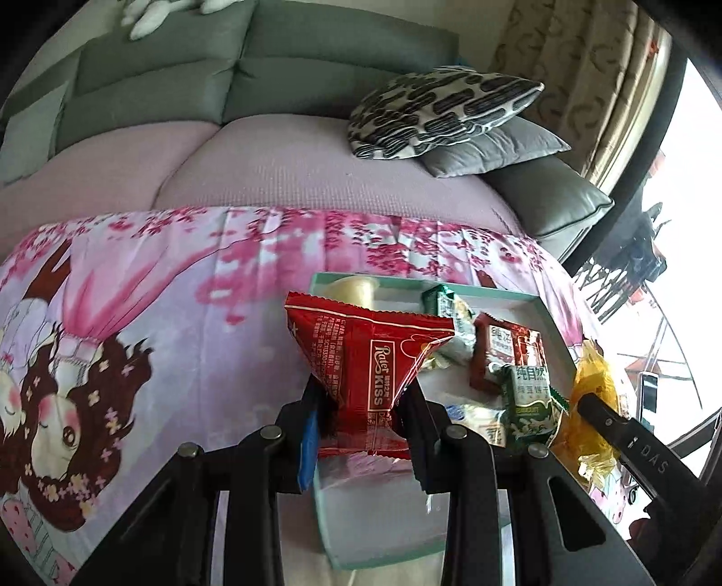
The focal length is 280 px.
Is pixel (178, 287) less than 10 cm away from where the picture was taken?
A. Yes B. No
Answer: B
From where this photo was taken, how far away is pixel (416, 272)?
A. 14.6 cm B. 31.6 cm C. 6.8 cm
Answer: B
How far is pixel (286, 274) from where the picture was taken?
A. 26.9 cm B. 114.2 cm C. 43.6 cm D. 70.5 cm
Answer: A
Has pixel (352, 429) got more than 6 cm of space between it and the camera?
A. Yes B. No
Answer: A
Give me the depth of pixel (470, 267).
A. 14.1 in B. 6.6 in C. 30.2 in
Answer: A
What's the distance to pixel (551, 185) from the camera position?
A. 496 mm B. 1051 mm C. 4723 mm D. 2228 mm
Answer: A
